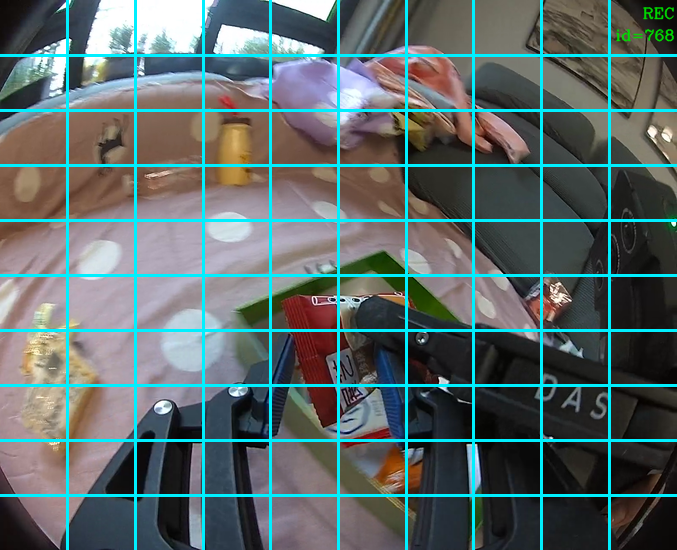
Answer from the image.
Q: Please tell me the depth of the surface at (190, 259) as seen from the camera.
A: Approximately 289 millimeters.
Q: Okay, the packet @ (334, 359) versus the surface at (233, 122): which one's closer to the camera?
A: The packet @ (334, 359).
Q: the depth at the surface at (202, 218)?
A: Approximately 346 millimeters.
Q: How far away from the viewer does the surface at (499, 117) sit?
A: Approximately 671 millimeters.
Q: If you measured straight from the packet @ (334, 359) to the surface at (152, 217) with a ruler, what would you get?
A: Approximately 365 millimeters.
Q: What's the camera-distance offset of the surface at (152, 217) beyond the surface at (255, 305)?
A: Approximately 108 millimeters.
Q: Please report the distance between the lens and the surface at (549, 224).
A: Approximately 569 millimeters.
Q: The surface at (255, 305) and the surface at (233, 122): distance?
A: Approximately 393 millimeters.
